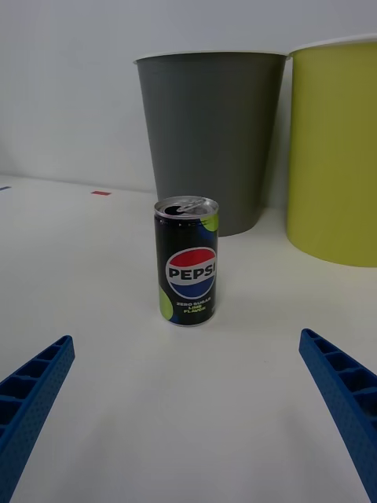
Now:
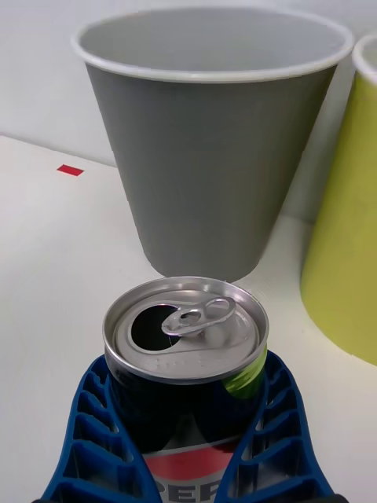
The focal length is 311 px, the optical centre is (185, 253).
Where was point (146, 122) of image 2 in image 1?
[176, 87]
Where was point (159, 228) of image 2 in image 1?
[178, 179]
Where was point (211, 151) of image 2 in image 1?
[214, 103]
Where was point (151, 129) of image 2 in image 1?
[178, 91]
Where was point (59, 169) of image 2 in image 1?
[93, 193]
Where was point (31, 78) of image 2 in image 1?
[79, 131]
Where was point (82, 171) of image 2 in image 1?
[109, 193]
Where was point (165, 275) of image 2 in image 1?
hidden
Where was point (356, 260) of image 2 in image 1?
[313, 165]
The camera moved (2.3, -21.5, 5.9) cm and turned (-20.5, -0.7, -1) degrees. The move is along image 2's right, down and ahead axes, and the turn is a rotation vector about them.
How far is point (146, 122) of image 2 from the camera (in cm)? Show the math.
Same point in image 1: (176, 87)
Lens distortion: small
Without the rotation = (176, 87) rotated by (20.5, 0.7, 1) degrees = (183, -100)
Disparity in y = -100 - 122 = -222 px
Pixels from centre = -100 - 253 = -353 px
Depth = (focal length × move down - pixels from centre × move ahead) / disparity = (311 × (-21.5) - (-353) × 5.9) / (-222) = (-6686.5 - (-2082.7)) / (-222) = -4603.8 / (-222) = 20.7 cm
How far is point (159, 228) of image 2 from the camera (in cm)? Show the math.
Same point in image 1: (178, 179)
Lens distortion: small
Without the rotation = (178, 179) rotated by (20.5, 0.7, 1) degrees = (184, 44)
Disparity in y = 44 - 228 = -184 px
Pixels from centre = 44 - 253 = -209 px
Depth = (focal length × move down - pixels from centre × move ahead) / disparity = (311 × (-21.5) - (-209) × 5.9) / (-184) = (-6686.5 - (-1233.1)) / (-184) = -5453.4 / (-184) = 29.6 cm
